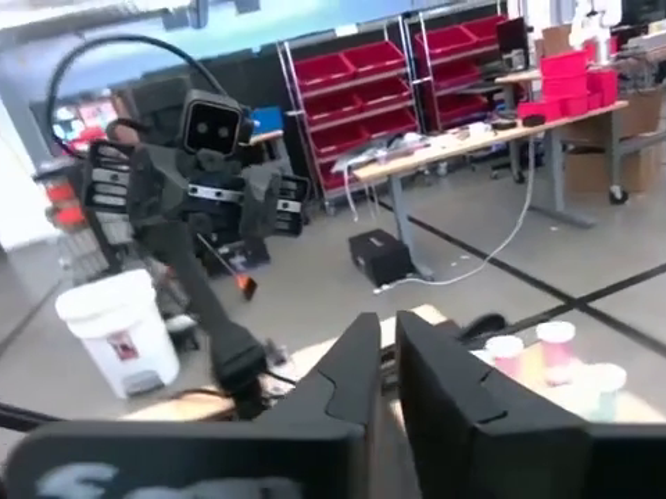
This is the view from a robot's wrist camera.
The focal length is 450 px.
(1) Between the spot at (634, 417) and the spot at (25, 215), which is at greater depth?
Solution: the spot at (25, 215)
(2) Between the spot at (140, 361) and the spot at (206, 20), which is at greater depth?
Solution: the spot at (206, 20)
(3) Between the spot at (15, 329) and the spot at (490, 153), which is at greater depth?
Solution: the spot at (490, 153)
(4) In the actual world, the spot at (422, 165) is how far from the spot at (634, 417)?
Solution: roughly 2.30 m
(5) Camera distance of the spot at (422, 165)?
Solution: roughly 2.58 m
